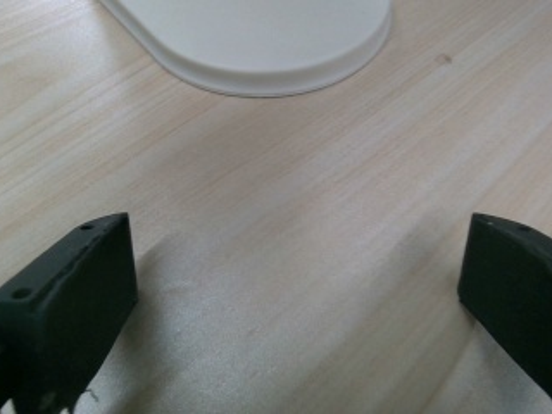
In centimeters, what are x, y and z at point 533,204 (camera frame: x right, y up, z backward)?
(7.7, 0.1, -11.6)

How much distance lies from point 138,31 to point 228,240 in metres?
0.096

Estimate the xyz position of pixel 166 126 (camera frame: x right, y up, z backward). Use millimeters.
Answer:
(-37, 27, -124)

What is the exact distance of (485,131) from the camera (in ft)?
0.419

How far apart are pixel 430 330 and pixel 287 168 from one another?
61 millimetres

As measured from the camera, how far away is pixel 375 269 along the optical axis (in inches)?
4.11

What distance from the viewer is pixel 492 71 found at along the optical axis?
0.141 meters

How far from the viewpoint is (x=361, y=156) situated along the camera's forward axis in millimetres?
122

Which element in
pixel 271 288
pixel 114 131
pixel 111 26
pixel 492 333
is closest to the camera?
pixel 492 333

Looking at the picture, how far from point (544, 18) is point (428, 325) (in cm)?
14.0

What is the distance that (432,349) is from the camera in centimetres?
9.5

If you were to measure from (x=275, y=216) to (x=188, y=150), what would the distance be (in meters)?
0.036

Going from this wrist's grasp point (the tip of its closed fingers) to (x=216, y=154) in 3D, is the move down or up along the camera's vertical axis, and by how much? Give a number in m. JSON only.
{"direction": "up", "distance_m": 0.023}

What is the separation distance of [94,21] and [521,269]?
167 millimetres

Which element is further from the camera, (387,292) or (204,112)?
(204,112)

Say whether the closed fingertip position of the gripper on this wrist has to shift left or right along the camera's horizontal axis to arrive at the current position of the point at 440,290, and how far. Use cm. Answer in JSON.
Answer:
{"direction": "right", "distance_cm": 3.9}

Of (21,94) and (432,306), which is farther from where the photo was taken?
(21,94)

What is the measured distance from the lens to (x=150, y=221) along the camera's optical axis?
10.8 centimetres

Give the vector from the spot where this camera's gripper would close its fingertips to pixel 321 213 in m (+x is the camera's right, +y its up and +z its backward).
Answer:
(0.009, 0.005, 0.001)

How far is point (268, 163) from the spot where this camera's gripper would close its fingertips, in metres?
0.023

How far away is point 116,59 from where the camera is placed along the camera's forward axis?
0.453ft

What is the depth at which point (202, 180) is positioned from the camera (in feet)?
0.378

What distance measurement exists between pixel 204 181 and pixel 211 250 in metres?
0.023

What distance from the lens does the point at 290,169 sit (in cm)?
11.8

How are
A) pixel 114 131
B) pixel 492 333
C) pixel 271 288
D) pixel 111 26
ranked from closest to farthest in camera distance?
1. pixel 492 333
2. pixel 271 288
3. pixel 114 131
4. pixel 111 26

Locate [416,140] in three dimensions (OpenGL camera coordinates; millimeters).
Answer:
(46, 22, -125)
